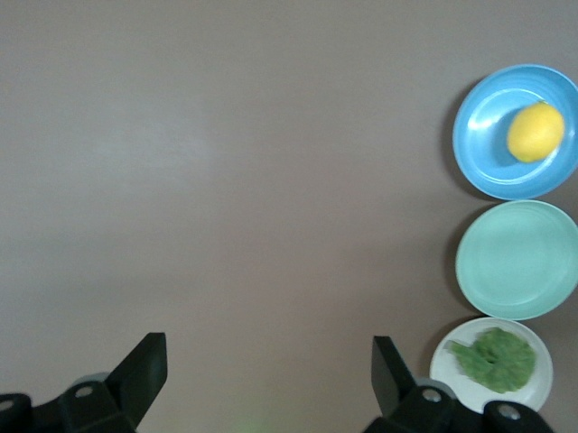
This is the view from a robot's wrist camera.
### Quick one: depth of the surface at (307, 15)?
0.523 m

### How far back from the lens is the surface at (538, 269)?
0.565 m

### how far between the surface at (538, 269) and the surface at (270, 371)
0.481 m

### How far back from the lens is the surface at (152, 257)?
0.590 m

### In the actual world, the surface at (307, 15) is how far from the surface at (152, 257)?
0.458 m

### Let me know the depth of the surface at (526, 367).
0.582 m

